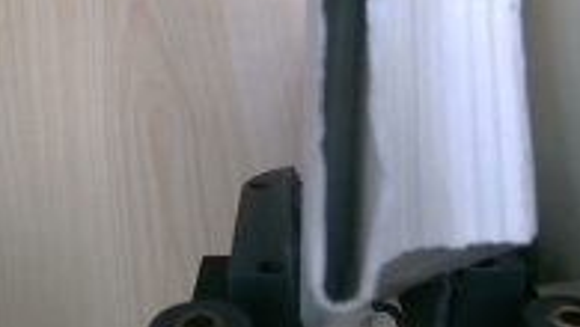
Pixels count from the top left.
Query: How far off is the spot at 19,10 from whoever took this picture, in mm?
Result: Somewhere near 291 millimeters.
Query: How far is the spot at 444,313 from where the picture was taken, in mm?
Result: It's 81 millimeters away.
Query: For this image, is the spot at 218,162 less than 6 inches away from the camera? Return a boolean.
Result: False
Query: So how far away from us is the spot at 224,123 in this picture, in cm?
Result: Somewhere near 27.5 centimeters.
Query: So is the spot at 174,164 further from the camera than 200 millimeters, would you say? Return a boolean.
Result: True
